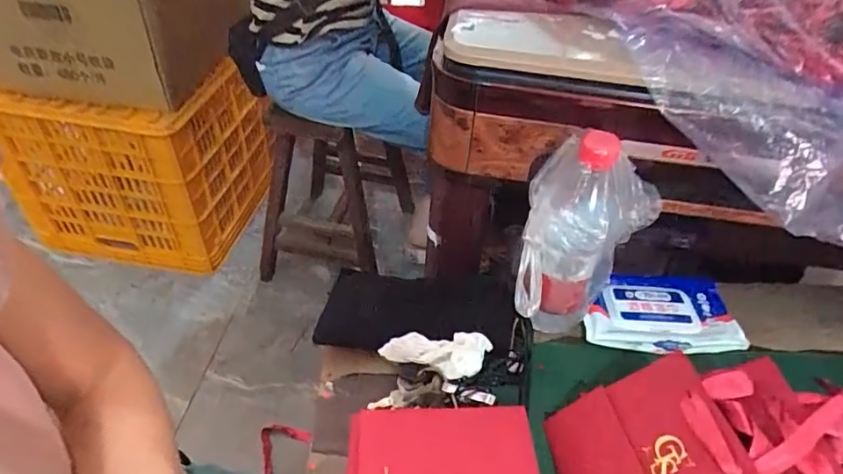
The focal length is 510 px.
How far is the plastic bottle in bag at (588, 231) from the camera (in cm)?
47.2
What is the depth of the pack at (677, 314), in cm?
55.8
